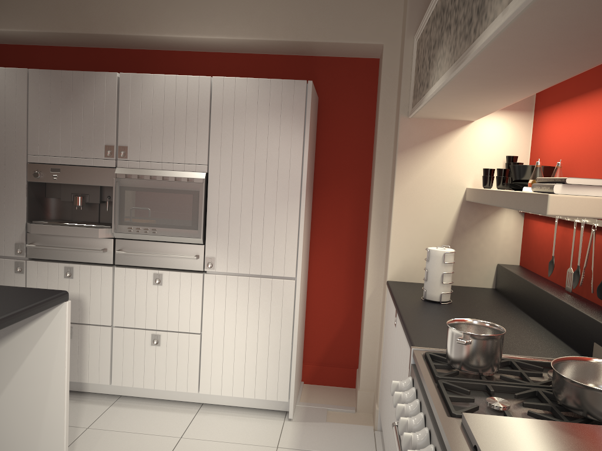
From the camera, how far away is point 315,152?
13.4 feet

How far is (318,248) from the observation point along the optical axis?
4.15 m

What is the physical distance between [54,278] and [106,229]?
521 mm

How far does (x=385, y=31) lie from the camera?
355 cm

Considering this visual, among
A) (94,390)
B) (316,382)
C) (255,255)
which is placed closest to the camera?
(255,255)

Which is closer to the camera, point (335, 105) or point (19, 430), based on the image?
point (19, 430)

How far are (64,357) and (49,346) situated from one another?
0.31 ft

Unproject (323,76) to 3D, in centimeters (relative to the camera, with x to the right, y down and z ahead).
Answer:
(18, -113, 403)

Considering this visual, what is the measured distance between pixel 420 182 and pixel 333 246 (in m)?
1.04

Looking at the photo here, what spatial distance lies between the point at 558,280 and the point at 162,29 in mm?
3018

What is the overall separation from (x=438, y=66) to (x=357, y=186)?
1.81 m

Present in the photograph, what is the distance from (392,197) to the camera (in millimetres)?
3428

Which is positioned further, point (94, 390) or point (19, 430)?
point (94, 390)

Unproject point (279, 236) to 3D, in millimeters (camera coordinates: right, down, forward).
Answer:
(-141, 95, 3424)

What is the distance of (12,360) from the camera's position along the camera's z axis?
261 cm

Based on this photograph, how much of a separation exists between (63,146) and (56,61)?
1.12 m

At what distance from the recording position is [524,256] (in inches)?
128

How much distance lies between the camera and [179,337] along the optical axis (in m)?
3.54

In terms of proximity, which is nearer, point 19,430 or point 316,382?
point 19,430

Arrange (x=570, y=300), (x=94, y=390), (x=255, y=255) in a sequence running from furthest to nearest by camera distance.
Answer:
1. (x=94, y=390)
2. (x=255, y=255)
3. (x=570, y=300)

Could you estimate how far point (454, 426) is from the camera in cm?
141

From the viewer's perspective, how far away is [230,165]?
3.41 metres

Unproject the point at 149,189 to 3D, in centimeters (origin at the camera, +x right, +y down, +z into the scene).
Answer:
(-101, -22, 345)
